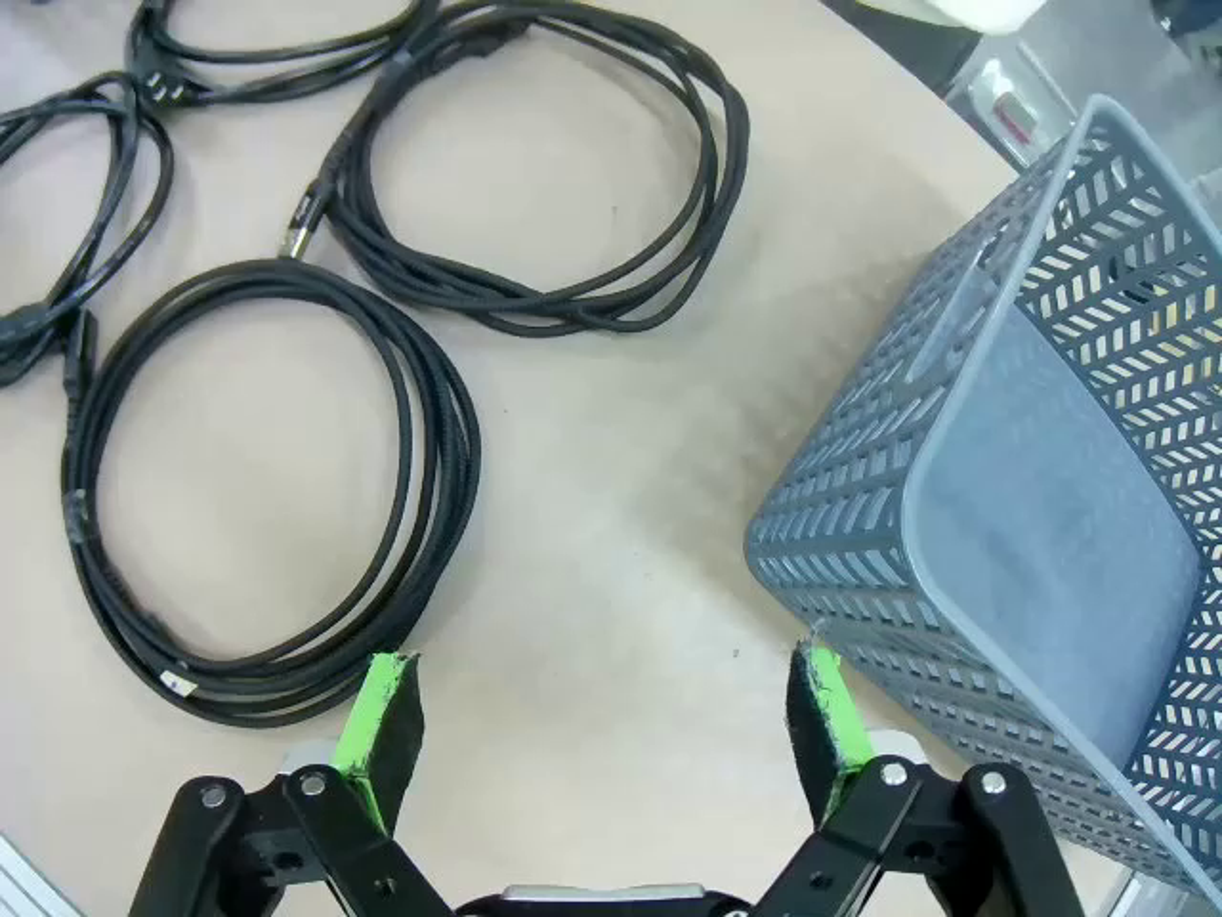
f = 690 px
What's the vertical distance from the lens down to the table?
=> About 254 mm
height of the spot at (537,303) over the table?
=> About 17 mm
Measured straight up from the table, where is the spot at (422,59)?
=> About 16 mm
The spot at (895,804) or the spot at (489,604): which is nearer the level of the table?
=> The spot at (489,604)
